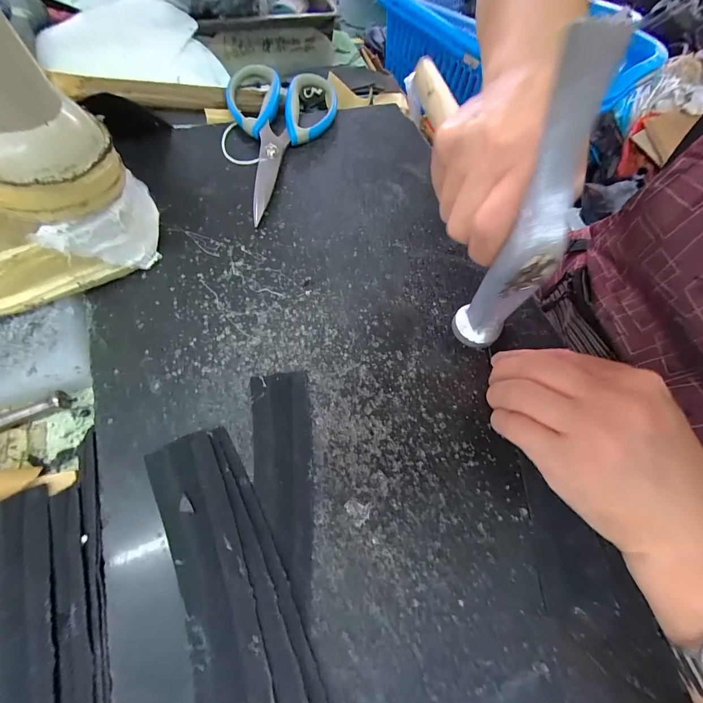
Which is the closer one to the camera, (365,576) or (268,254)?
(365,576)

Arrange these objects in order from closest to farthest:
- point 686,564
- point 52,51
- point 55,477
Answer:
point 686,564 → point 55,477 → point 52,51

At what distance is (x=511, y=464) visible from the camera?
190mm

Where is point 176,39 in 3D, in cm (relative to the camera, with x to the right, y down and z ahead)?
(-15.7, -28.1, 28.6)

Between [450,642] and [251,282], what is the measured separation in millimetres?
234

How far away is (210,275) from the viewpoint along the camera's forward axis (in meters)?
0.224

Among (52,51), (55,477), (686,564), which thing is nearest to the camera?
(686,564)

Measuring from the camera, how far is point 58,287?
19.4 centimetres

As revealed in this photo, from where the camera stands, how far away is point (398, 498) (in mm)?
177

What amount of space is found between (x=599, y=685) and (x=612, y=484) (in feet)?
0.337

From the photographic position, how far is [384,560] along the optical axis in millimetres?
164

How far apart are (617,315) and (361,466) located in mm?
229

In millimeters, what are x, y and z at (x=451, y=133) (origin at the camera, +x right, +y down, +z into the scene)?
(51, -111, 162)

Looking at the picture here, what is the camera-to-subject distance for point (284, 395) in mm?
192

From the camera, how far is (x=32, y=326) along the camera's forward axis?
0.193 meters

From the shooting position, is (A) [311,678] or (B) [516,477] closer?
(A) [311,678]

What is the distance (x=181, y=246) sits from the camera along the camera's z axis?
9.14 inches

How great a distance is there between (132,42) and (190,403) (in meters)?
0.327

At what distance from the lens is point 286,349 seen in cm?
20.7

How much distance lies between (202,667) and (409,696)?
0.093 m

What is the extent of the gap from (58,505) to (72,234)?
15.1 cm

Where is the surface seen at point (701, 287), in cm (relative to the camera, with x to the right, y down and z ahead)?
(20.0, -3.7, 18.2)

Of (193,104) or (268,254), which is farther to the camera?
(193,104)
